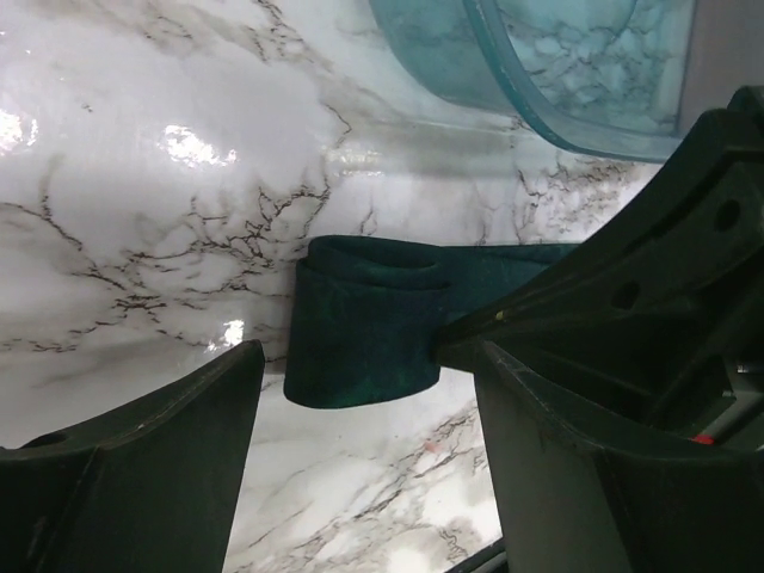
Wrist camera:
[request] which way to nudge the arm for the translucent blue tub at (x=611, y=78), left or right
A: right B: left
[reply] A: right
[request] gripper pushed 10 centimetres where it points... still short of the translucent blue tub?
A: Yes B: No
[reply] A: Yes
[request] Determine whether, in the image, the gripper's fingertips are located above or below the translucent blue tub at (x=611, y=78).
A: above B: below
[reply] B: below
